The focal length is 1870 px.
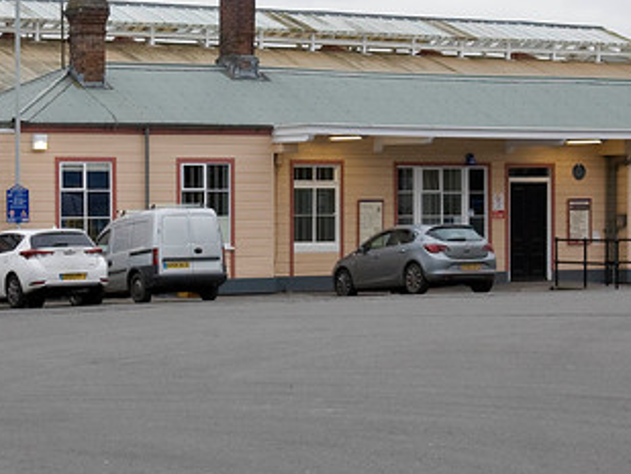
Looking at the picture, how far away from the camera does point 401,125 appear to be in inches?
1720

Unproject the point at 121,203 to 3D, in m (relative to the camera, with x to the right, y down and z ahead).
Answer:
(-4.26, -0.73, 40.89)

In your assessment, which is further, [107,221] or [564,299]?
[107,221]

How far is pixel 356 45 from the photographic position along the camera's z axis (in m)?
62.9

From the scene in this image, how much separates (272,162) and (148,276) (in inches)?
295

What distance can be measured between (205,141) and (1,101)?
15.6 ft

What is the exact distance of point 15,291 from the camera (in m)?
34.1

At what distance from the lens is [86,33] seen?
42883 mm

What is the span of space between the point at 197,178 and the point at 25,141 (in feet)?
14.3

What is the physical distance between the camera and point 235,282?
4175 centimetres

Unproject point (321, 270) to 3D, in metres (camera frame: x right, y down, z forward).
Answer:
(0.13, 0.77, 43.30)

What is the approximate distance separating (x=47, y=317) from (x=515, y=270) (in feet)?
63.2

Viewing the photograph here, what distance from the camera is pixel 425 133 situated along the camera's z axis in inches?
1667

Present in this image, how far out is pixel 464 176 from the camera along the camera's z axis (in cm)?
4526

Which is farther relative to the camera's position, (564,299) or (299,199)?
(299,199)

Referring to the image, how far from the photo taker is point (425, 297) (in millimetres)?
35288

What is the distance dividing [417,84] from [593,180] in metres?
5.32

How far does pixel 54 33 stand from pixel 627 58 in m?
22.3

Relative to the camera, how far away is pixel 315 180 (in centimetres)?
4333

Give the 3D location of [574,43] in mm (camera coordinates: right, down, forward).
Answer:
(9215, -6901, 67429)
